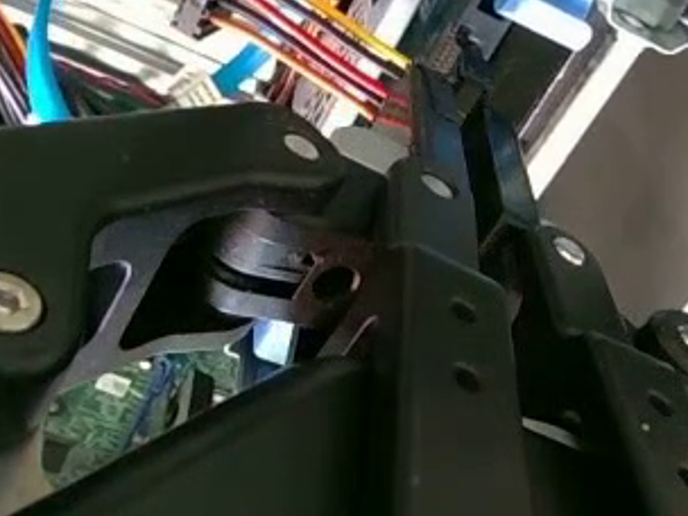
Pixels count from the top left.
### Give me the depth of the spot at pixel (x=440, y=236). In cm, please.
approximately 11.0cm

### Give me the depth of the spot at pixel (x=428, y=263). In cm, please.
approximately 9.8cm

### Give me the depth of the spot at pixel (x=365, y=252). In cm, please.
approximately 11.5cm

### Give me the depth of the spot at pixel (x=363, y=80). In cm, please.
approximately 15.7cm

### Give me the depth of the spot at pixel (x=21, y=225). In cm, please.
approximately 8.0cm

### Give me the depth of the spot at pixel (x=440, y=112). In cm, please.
approximately 14.7cm

